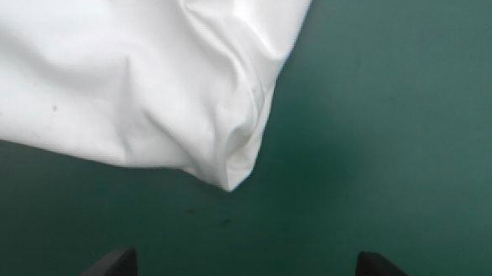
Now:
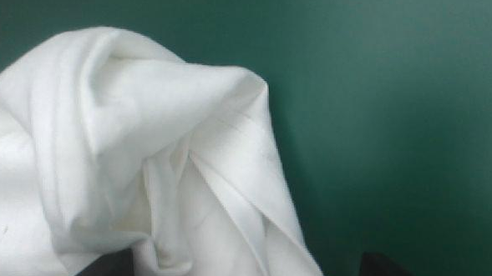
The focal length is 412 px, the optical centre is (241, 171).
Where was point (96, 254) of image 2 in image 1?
moved
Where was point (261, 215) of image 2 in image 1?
out of view
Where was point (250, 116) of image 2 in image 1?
out of view
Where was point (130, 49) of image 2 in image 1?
out of view
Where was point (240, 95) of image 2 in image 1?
out of view
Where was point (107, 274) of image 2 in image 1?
on the gripper
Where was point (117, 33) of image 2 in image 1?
out of view
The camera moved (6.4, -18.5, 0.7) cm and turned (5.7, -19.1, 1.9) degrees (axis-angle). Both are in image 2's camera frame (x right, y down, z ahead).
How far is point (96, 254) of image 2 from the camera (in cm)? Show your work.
Match in image 1: it moved, so can't triangulate
Estimated depth ≈ 11.5 cm
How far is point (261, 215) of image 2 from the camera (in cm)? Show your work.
Match in image 1: out of view, so can't triangulate
Estimated depth ≈ 13.4 cm
